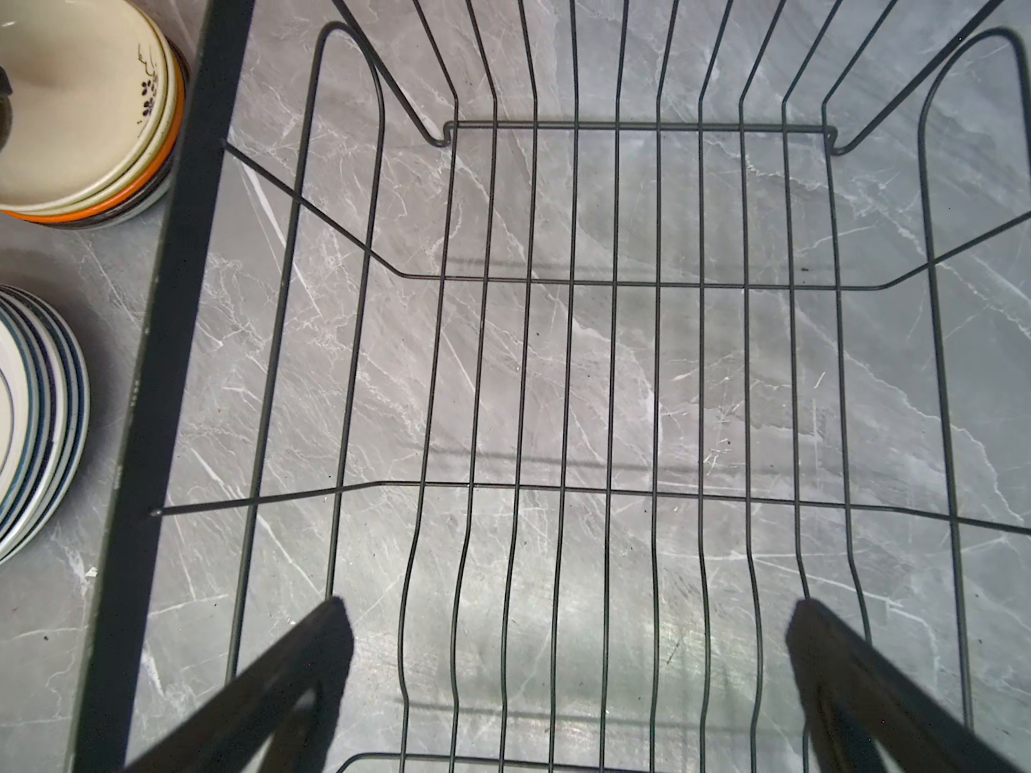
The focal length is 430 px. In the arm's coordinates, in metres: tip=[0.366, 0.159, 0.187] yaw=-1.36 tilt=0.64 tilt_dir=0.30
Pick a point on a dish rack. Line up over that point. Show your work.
Dish rack: at (717, 503)
Where the gripper would land: (589, 516)
Gap right in the picture ≈ 0.078 m
Gap up in the picture ≈ 0.007 m
Picture right, in the arm's axes = (cos(yaw), sin(yaw)) = (cos(-1.36), sin(-1.36)) = (0.209, -0.978)
Picture up, in the arm's axes = (-sin(yaw), cos(yaw)) = (0.978, 0.209)
Move = gap right · picture right + gap up · picture up = 0.078 · (0.209, -0.978) + 0.007 · (0.978, 0.209) = (0.023, -0.075) m
New position = tip + move = (0.366, 0.159) + (0.023, -0.075) = (0.389, 0.084) m
Length of the move = √(0.023² + (-0.075)²) = 0.078 m
Lined up before moving (within 0.02 m)? 0.078 ≥ 0.02, so no
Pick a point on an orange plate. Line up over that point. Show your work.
Orange plate: at (124, 194)
Where the gripper would land: (589, 516)
Gap right in the picture ≈ -0.307 m
Gap up in the picture ≈ 0.195 m
Picture right, in the arm's axes = (cos(yaw), sin(yaw)) = (cos(-1.36), sin(-1.36)) = (0.209, -0.978)
Picture up, in the arm's axes = (-sin(yaw), cos(yaw)) = (0.978, 0.209)
Move = gap right · picture right + gap up · picture up = -0.307 · (0.209, -0.978) + 0.195 · (0.978, 0.209) = (0.127, 0.341) m
New position = tip + move = (0.366, 0.159) + (0.127, 0.341) = (0.493, 0.500) m
Length of the move = √(0.127² + 0.341²) = 0.364 m
Lined up before moving (within 0.02 m)? 0.364 ≥ 0.02, so no
